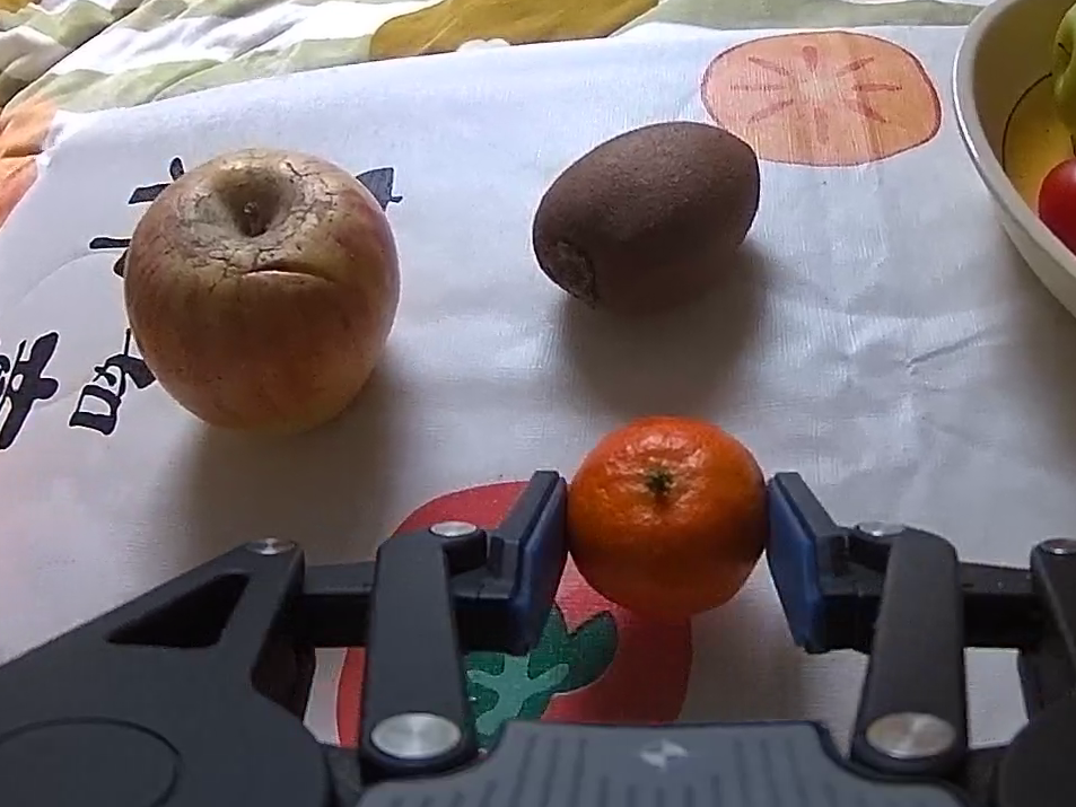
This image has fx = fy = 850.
Rotate this picture by 180°. Which side is the wrinkled apple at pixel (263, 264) on relative to the kiwi, left or right? Format: JSON
Answer: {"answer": "right"}
A box must be placed so both the kiwi and the wrinkled apple are to its right in the image. Which one should it sit just beside, the wrinkled apple or the kiwi? Format: JSON
Answer: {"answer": "the wrinkled apple"}
